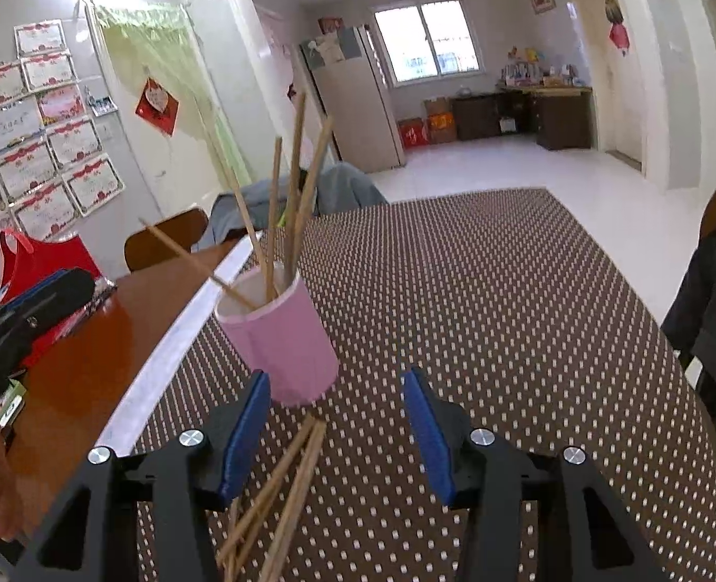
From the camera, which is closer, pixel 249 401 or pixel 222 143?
pixel 249 401

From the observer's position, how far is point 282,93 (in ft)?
5.925

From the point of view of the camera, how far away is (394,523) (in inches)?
6.58

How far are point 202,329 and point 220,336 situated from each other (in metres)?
0.044

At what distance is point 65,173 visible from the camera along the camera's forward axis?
74.6cm

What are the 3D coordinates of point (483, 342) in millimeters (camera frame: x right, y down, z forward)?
(112, 45, 274)

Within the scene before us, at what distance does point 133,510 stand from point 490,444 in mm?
97

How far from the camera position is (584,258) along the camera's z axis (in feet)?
1.060

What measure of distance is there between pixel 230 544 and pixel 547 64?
3919 mm

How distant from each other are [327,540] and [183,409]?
20.9cm

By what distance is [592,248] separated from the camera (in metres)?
0.334

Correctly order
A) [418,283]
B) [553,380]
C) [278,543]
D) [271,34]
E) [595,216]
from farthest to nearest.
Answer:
[271,34], [595,216], [418,283], [553,380], [278,543]

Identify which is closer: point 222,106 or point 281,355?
point 281,355

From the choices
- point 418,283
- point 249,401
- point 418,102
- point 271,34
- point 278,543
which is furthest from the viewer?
point 418,102

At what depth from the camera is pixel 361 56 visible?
2.286 meters

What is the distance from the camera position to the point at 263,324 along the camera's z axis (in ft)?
0.717

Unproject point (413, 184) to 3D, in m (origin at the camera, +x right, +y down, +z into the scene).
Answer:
(0.443, -0.835, 2.455)

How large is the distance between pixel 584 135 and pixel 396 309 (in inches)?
122.53

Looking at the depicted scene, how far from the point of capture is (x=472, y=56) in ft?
8.470

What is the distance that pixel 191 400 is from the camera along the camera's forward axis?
11.82 inches

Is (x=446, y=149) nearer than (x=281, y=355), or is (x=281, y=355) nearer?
(x=281, y=355)

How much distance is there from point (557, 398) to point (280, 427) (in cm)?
22.5

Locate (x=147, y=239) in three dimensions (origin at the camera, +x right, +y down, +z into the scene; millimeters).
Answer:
(-669, -170, 885)
